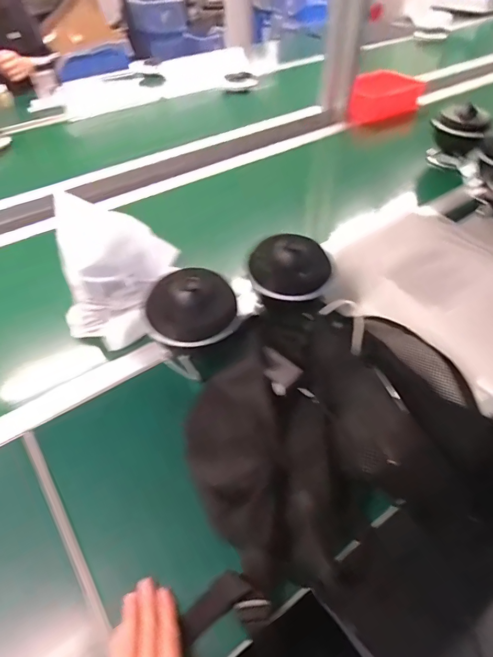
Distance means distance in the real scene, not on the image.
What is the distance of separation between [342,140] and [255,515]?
1.090 m

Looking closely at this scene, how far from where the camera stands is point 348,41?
103.8cm

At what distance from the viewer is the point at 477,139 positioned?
91.8cm

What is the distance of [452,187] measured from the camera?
1029 millimetres

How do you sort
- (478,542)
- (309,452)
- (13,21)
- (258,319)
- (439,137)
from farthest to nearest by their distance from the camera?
(13,21), (439,137), (478,542), (258,319), (309,452)

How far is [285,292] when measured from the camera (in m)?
0.583

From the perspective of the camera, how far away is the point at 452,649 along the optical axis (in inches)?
33.29

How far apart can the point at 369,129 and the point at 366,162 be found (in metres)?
0.091

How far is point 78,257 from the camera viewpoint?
599 millimetres

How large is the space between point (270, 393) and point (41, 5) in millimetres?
2650

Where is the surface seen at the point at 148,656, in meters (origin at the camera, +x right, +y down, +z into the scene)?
(-0.086, 0.291, 0.360)

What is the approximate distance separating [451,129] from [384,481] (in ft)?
2.845

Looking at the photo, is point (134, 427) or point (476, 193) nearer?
point (134, 427)

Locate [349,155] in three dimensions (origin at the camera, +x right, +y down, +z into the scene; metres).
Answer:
(0.304, -0.509, 1.197)

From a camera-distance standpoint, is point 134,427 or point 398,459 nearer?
point 398,459

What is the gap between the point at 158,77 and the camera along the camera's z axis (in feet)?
5.048

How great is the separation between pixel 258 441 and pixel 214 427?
0.167 ft

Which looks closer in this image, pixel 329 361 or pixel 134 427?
pixel 329 361

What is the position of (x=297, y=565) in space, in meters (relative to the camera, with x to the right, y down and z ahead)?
(0.050, 0.235, 0.403)

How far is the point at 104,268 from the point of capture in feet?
1.959

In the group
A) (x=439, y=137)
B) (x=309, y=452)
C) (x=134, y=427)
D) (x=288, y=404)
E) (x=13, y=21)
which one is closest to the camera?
(x=309, y=452)

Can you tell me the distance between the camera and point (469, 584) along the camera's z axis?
2.813 ft

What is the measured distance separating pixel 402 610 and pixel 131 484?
26.08 inches
